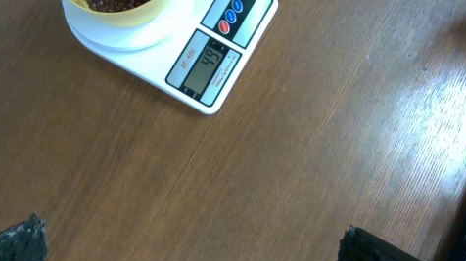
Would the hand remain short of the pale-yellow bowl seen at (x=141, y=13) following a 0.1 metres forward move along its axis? Yes.
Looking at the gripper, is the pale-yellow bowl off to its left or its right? Left.
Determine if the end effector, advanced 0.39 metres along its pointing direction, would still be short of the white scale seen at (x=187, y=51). No.
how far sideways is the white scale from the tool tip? Left: 0.010 metres.
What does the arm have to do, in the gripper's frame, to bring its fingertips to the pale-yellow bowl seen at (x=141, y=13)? Left: 0.050 metres, then up: 0.041 metres, then forward: 0.233 metres.
